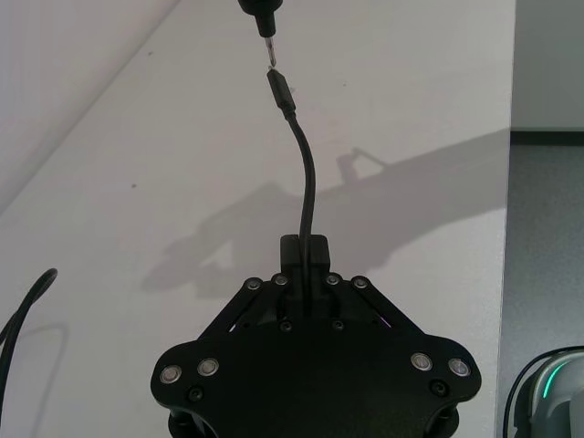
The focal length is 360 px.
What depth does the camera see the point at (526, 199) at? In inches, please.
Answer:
The depth is 37.7 in.
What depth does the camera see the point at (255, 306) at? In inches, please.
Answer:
The depth is 5.6 in.
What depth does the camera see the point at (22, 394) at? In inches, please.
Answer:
The depth is 10.9 in.
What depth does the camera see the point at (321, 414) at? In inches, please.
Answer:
The depth is 3.5 in.
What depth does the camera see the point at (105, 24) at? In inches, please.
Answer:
The depth is 20.7 in.
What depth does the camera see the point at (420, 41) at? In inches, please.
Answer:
The depth is 16.4 in.
